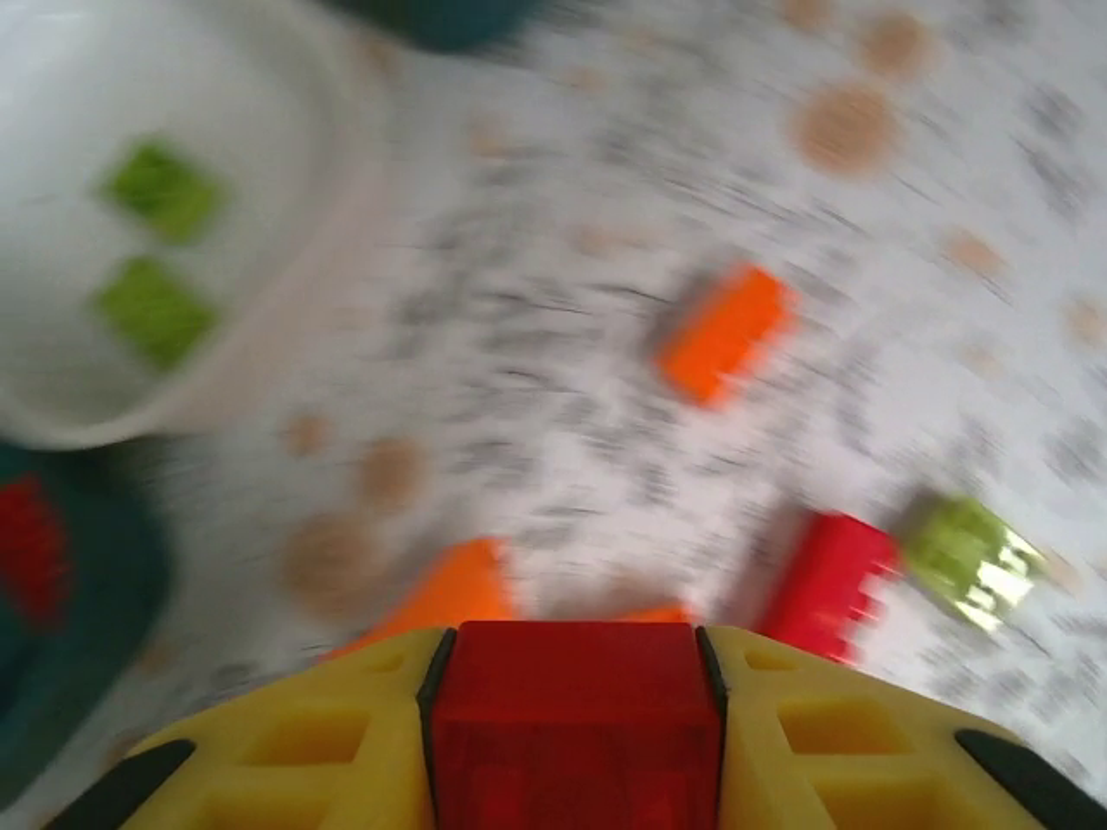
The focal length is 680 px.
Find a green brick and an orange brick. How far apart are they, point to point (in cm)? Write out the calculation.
Green brick: at (969, 557), depth ≈ 21.5 cm
Orange brick: at (727, 331), depth ≈ 22.2 cm
Offset in the image plane ≈ 10.6 cm
Depth offset = 22.2 - 21.5 = 0.7 cm
Straight-line distance = sqrt(offset in the image plane^2 + depth offset^2) = sqrt(10.6^2 + 0.7^2) = 10.6 cm
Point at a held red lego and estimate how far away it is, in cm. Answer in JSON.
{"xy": [569, 701], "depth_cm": 7.4}
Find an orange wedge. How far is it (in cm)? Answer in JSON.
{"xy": [441, 597], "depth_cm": 21.9}
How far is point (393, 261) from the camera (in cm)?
27.2
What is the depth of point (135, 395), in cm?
25.9
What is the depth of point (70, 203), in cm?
28.8
